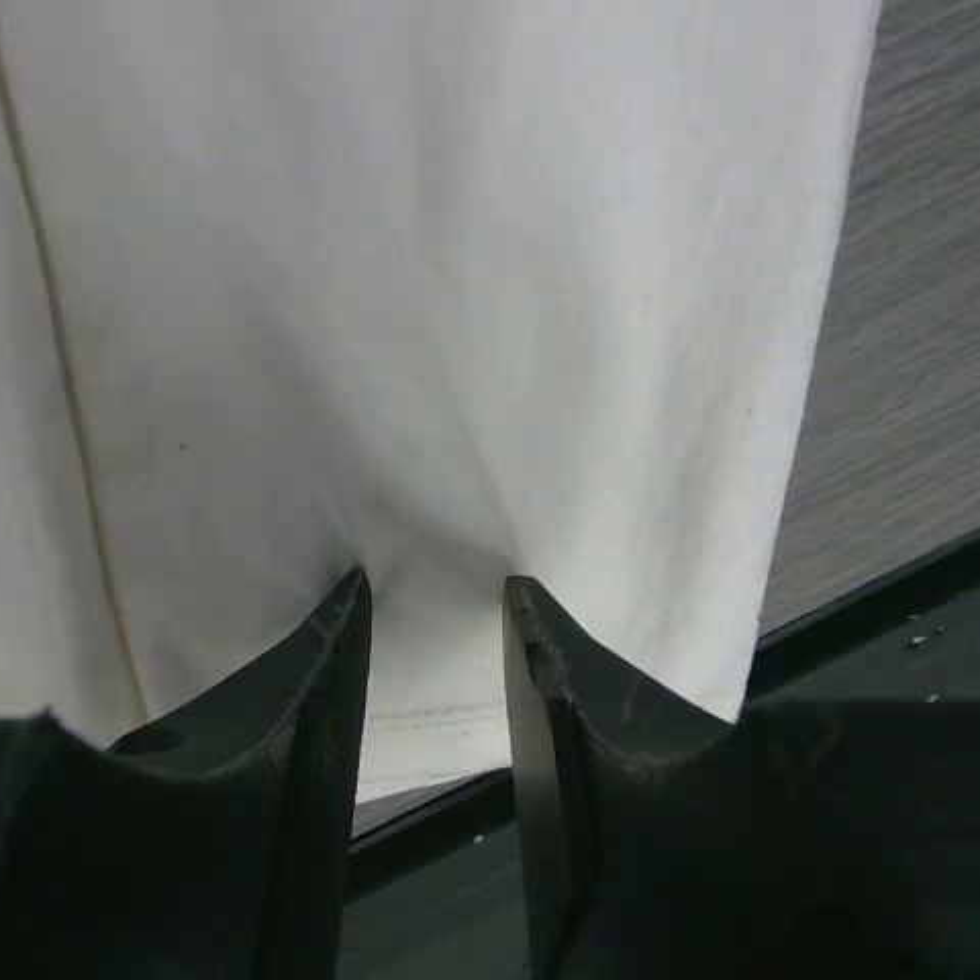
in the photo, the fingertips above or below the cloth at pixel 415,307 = below
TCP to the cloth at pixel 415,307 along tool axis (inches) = 1
